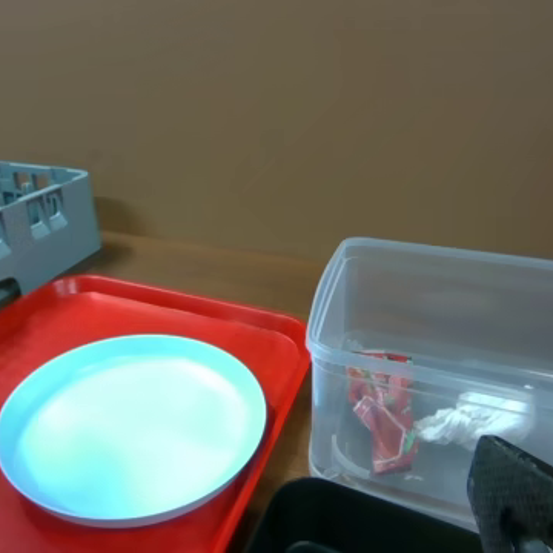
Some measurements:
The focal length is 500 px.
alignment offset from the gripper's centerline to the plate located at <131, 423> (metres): left 0.073 / down 0.176
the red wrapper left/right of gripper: right
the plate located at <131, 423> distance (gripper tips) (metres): 0.285
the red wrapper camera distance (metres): 0.275
